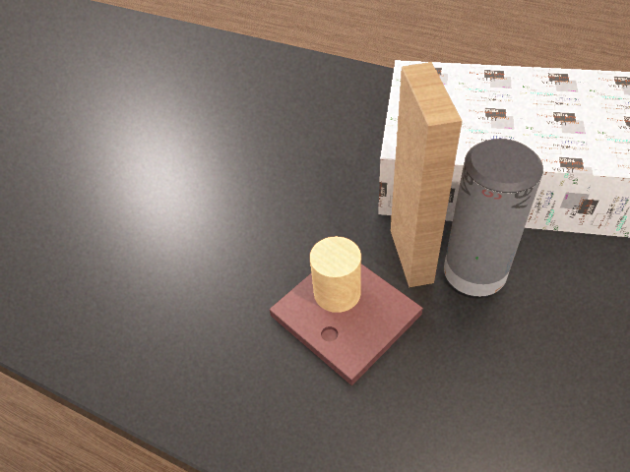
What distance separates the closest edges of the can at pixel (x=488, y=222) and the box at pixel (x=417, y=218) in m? 0.011 metres
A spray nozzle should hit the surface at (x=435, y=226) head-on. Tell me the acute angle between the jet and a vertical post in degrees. 90°
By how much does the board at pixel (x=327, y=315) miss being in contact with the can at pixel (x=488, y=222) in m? 0.037 metres
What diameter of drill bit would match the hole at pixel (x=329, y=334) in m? 0.014 metres
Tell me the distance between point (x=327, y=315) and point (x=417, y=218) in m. 0.111 metres
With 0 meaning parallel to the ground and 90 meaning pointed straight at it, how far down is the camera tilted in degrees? 50°
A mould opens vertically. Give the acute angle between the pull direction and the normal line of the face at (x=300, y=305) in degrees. 0°
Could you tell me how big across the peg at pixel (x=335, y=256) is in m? 0.039 metres
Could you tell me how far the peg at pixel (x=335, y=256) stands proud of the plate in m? 0.050 metres
